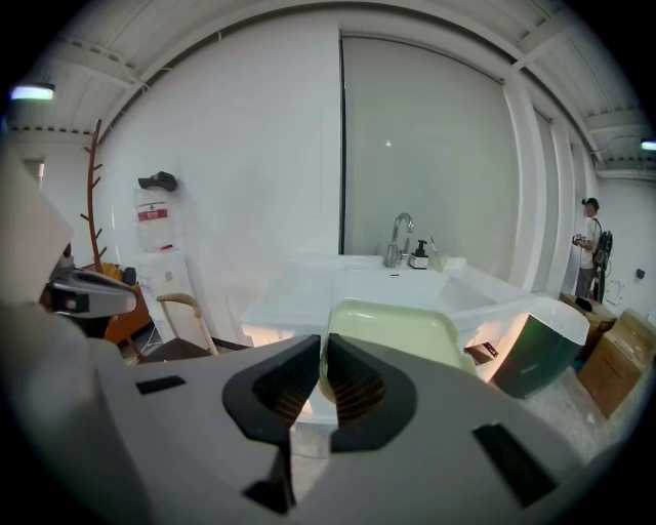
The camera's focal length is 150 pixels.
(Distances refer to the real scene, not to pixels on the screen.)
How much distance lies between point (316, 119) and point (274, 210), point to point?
Roughly 52.5 centimetres.
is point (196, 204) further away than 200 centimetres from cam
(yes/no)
No
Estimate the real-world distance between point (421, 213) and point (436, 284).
roughly 44.4 centimetres
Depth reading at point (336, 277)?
Roughly 65.4 centimetres.
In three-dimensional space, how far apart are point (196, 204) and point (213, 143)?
About 39.6 centimetres.
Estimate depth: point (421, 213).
Its depth is about 84.5 centimetres.
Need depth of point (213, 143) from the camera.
I'd say 67.1 centimetres.
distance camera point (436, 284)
It's roughly 66.7 centimetres from the lens.
